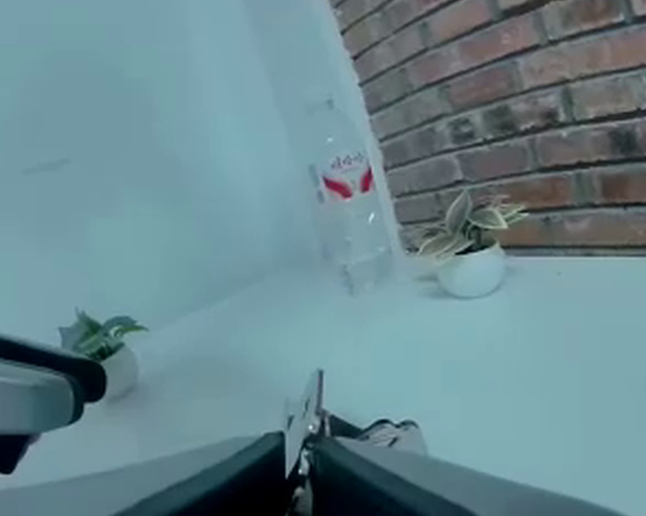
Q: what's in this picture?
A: a clear plastic bottle and two small plants in white pots sit on a white surface near a brick wall, with parts of a gripper showing at the edge.
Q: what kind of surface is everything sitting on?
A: a smooth white surface
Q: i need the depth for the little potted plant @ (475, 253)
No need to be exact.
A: It's 26 centimeters away.
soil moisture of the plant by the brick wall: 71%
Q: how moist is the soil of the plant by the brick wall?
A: 71%
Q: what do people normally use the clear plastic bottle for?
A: it's for holding something to drink, like water.
